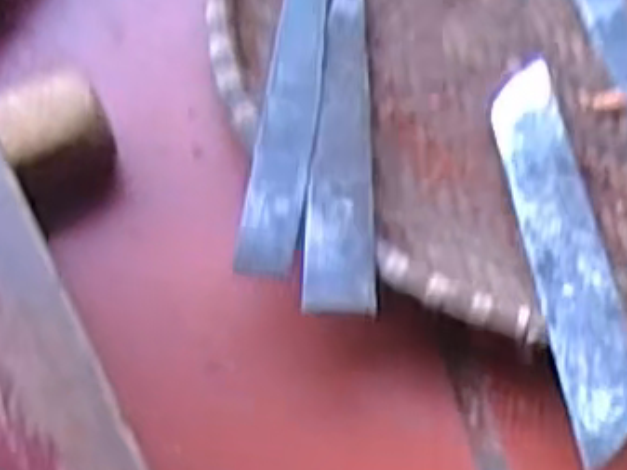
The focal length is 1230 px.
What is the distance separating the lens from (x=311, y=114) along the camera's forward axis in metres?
0.469

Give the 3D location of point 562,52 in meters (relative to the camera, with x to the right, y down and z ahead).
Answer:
(0.102, -0.075, 0.503)

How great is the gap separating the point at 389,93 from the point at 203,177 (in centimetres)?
8.1

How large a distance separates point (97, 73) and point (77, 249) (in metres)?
0.082

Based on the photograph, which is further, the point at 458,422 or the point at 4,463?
the point at 458,422

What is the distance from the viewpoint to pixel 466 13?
0.513 m

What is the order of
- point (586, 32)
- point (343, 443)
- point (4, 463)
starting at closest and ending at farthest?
1. point (4, 463)
2. point (343, 443)
3. point (586, 32)

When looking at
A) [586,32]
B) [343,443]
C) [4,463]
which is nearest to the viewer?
[4,463]

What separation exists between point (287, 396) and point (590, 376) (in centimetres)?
10.9

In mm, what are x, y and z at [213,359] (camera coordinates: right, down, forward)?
(-36, 45, 446)

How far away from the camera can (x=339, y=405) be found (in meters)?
0.442

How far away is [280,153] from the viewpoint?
1.508 ft

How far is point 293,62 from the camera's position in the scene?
0.482 metres

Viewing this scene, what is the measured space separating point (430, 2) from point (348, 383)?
0.170 meters

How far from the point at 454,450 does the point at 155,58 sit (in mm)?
206

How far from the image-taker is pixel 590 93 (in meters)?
0.493

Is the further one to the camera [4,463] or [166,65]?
[166,65]

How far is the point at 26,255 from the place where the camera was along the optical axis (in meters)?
0.390

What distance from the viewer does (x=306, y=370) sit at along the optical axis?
1.469ft

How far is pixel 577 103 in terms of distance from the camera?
1.613ft

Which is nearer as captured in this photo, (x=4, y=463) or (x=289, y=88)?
(x=4, y=463)

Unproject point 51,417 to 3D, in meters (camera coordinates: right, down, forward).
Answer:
(-0.077, 0.054, 0.365)

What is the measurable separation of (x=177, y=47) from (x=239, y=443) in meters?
0.175
